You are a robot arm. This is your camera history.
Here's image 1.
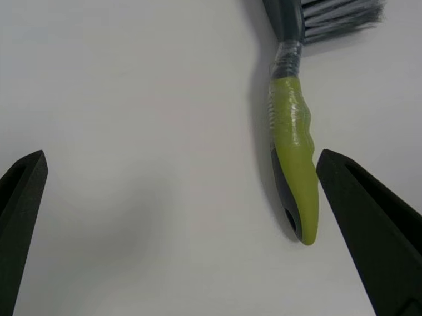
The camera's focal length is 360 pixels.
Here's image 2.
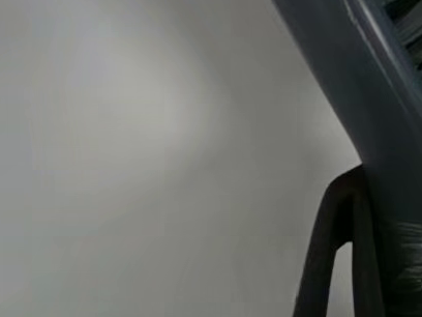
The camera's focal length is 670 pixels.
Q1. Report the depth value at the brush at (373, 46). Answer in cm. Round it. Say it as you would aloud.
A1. Ten centimetres.

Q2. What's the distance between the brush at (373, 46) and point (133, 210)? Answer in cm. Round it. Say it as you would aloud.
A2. Ten centimetres.

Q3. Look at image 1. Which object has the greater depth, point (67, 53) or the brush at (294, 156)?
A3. Point (67, 53).

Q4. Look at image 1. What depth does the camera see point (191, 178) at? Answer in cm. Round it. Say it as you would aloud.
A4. Twenty-seven centimetres.

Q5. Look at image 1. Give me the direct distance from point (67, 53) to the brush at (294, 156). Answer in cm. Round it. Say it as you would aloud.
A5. Twenty centimetres.

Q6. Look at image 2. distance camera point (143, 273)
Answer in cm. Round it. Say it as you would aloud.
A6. Nineteen centimetres.

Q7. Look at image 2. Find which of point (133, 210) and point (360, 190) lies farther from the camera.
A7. Point (133, 210).

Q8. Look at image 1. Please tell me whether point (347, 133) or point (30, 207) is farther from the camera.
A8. Point (347, 133).

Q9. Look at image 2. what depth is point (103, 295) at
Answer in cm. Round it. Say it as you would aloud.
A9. Nineteen centimetres.

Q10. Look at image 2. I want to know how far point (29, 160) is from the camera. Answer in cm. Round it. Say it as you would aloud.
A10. Twenty centimetres.

